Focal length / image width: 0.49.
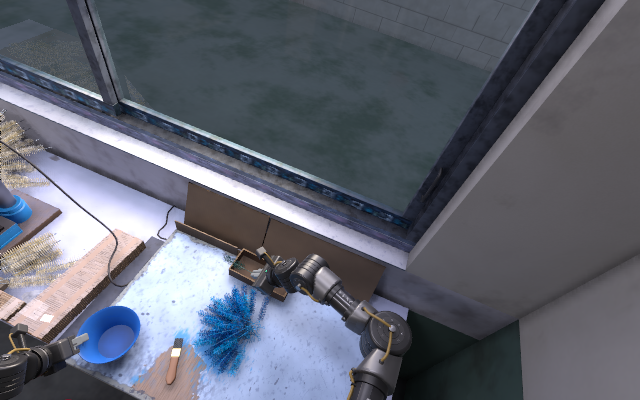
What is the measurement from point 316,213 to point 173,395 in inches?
27.21

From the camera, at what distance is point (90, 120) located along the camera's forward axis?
126.7 cm

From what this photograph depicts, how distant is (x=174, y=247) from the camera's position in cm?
119.2

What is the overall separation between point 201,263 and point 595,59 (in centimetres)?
117.9

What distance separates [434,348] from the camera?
55.92 inches

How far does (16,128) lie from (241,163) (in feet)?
3.394

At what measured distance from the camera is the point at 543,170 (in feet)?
2.277

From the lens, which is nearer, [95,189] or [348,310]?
[348,310]

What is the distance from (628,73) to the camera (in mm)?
530

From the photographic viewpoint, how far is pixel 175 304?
1066 mm

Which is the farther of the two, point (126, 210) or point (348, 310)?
point (126, 210)

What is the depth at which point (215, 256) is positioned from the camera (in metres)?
1.200

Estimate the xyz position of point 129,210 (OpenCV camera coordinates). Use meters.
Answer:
(-0.754, 0.042, 1.288)

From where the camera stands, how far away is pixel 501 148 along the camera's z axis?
0.711 meters

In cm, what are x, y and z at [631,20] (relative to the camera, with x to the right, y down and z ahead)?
(46.5, -26.8, 48.6)

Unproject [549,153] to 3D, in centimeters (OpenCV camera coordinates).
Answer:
(46.9, -9.5, 66.5)

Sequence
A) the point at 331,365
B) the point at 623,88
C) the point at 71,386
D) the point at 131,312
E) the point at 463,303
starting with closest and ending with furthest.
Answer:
the point at 623,88
the point at 131,312
the point at 331,365
the point at 463,303
the point at 71,386

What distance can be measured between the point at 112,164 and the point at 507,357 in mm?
1600

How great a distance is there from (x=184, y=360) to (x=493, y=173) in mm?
990

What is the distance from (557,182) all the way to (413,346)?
1051mm

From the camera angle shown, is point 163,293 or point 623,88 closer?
point 623,88

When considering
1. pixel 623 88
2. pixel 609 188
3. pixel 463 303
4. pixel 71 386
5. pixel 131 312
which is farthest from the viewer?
pixel 71 386

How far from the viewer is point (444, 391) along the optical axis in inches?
53.21
